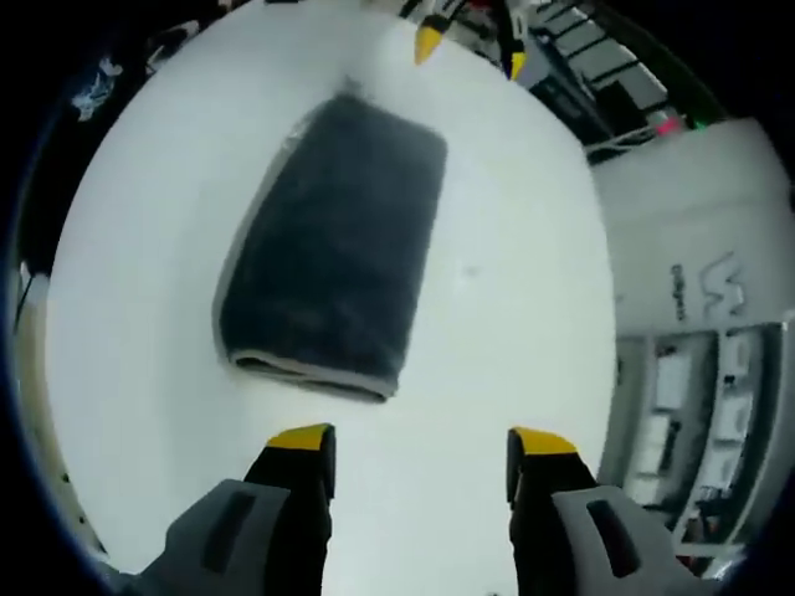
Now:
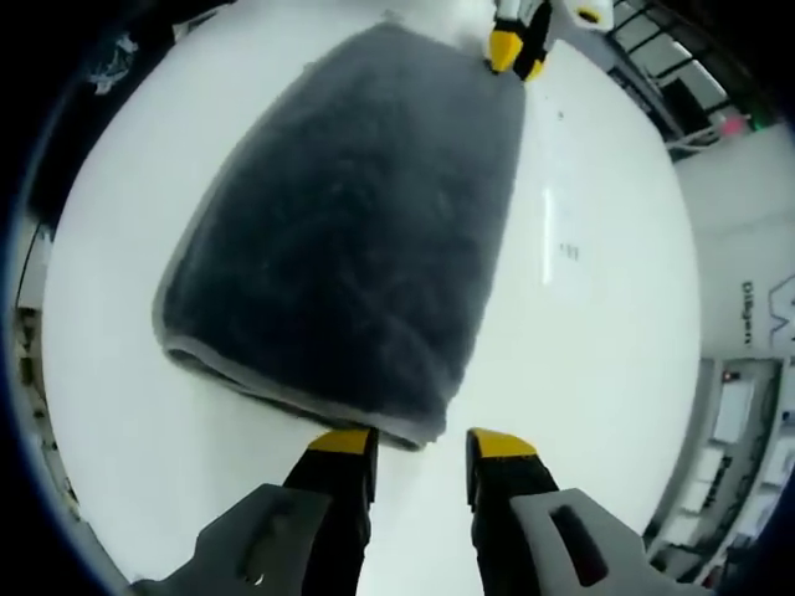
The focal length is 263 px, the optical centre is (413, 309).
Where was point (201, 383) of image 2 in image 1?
[258, 397]
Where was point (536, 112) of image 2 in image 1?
[467, 169]
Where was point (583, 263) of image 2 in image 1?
[496, 286]
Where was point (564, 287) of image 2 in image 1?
[482, 305]
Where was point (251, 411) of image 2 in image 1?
[298, 409]
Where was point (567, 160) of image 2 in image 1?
[488, 208]
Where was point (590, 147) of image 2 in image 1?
[509, 189]
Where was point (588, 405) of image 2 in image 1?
[509, 381]
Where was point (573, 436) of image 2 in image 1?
[502, 402]
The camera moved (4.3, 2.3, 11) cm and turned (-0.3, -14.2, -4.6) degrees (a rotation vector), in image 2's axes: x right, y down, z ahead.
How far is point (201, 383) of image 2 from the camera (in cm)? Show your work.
In image 1: (258, 397)
Lens distortion: too large to triangulate
Estimated depth ≈ 12.7 cm
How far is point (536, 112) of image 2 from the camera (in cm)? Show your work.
In image 1: (467, 169)
Lens distortion: too large to triangulate
Estimated depth ≈ 22.1 cm
